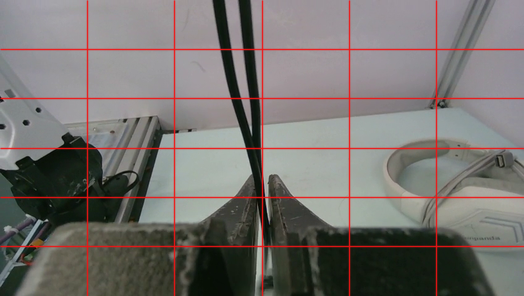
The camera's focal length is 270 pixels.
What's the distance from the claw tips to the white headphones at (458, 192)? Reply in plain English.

I'd put it at 0.296 m.

